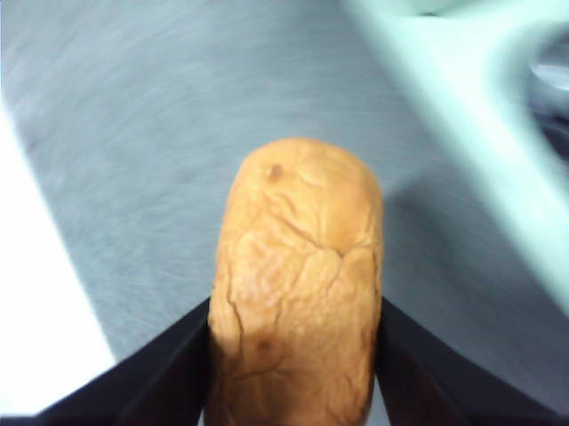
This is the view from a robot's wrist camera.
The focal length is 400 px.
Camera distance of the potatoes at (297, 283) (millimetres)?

Depth: 87mm.

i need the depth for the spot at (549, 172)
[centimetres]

Roughly 15.2cm from the viewpoint.

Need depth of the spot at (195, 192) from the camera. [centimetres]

Somewhere near 23.5cm.

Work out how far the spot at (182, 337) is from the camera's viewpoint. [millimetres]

That's 94mm.

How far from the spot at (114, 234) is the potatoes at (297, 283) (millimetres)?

Approximately 185mm.

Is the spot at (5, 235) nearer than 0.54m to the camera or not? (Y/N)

Y

